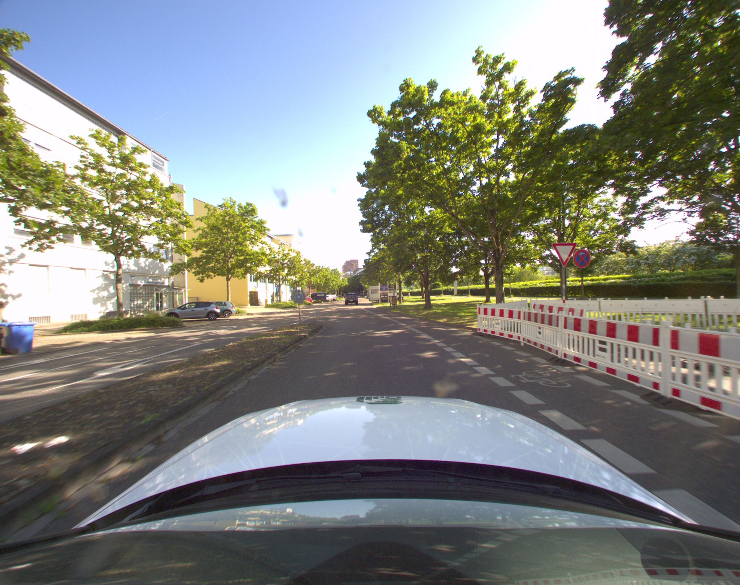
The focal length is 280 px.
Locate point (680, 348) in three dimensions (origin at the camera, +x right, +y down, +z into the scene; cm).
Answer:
(387, 72, 351)

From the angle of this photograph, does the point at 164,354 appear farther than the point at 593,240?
No

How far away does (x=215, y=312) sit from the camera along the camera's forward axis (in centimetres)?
2148

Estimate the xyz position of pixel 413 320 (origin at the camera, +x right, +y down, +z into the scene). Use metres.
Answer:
(2.24, 1.70, 16.12)

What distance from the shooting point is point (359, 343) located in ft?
28.1

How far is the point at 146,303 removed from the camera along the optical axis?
84.8 feet

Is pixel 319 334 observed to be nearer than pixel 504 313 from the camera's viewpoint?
No

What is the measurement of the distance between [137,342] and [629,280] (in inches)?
1783

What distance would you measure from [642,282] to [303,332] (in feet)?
126

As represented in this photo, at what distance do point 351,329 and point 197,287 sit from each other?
44.0 m

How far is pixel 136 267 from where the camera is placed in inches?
967

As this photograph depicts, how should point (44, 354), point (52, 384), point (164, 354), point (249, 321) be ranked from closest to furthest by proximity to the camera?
point (52, 384)
point (164, 354)
point (44, 354)
point (249, 321)

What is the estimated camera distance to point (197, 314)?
68.3 feet

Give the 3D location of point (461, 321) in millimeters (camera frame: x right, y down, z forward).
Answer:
(4312, 1485, 13788)

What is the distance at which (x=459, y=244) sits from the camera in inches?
1188

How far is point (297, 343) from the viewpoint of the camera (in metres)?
8.53

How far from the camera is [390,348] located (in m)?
7.75

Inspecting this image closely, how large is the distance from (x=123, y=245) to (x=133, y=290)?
12.1m

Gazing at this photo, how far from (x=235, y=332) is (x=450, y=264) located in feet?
78.2

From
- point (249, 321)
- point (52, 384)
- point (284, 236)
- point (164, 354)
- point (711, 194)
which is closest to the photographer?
point (52, 384)

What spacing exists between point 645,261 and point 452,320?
1724 inches

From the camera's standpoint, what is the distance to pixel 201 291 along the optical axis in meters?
45.8
